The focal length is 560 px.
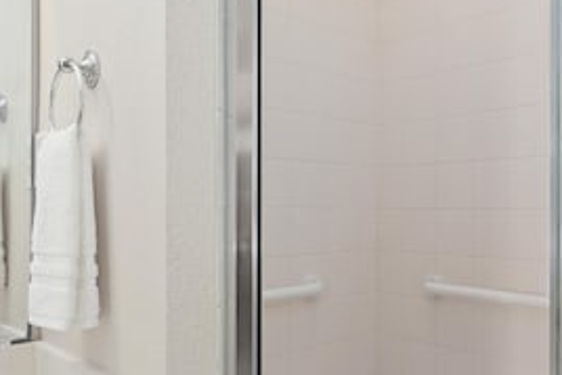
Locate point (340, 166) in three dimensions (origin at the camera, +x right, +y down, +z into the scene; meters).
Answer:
(0.19, -0.06, 1.72)

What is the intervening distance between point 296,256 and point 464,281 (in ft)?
1.68

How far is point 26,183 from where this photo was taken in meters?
1.45

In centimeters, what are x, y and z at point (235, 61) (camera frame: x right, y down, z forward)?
(-7, -22, 104)

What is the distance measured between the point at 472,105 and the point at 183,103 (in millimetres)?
951

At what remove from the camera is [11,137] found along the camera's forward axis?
1.46 meters

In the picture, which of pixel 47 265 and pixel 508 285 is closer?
pixel 47 265

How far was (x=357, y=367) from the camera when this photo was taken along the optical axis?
1.72 m

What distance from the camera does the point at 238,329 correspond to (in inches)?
40.0

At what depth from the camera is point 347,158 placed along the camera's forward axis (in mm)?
1728

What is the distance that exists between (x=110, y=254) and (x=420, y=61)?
109cm

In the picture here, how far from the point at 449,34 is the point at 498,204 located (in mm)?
543

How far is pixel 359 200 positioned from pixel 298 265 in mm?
306

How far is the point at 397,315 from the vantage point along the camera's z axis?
5.73 ft

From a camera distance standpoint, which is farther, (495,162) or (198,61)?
(495,162)

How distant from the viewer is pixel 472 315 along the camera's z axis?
160 centimetres

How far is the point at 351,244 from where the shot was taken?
1.73 m

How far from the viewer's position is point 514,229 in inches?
58.4

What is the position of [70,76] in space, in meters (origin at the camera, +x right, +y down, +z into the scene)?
(-0.42, -0.23, 1.32)

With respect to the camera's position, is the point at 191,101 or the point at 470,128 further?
the point at 470,128

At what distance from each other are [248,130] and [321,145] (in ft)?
2.13
